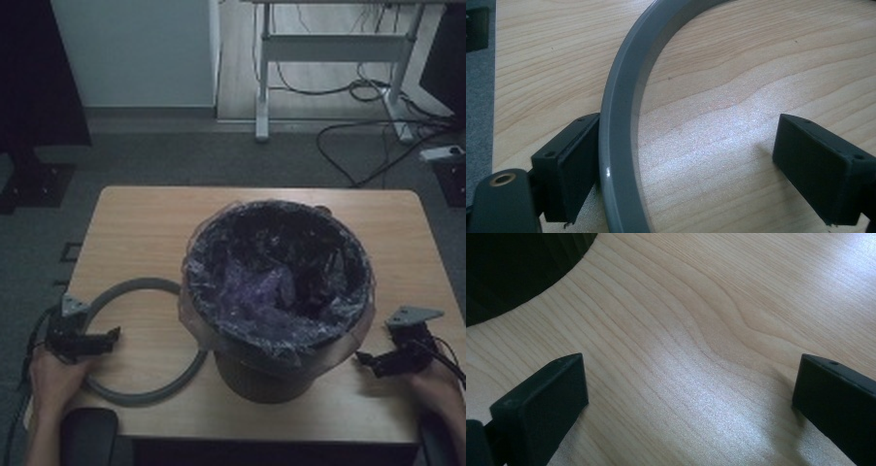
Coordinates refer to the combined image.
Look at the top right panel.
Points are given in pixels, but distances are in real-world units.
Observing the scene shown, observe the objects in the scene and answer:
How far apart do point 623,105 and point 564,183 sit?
38 millimetres

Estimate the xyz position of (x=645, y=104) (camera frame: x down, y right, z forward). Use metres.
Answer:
(-0.006, -0.014, 0.116)

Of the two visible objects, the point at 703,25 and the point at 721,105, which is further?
the point at 703,25

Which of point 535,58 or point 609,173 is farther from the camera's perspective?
point 535,58

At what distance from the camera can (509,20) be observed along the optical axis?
145 mm

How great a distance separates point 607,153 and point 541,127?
56mm

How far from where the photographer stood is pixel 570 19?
0.479 ft

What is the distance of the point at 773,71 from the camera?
127mm

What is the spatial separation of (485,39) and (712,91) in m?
1.275

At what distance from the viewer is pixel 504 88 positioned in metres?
0.120

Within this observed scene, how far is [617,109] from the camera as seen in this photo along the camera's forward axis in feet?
0.283

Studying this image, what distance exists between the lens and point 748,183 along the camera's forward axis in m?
0.098

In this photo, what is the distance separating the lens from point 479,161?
736mm

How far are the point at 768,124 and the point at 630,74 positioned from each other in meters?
0.076

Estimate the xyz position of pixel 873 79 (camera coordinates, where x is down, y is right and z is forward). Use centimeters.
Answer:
(-2.1, 12.0, 12.3)

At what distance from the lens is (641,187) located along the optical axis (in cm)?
9.4

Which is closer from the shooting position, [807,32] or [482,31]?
[807,32]

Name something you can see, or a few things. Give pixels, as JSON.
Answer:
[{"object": "grey ring", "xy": [622, 120]}]
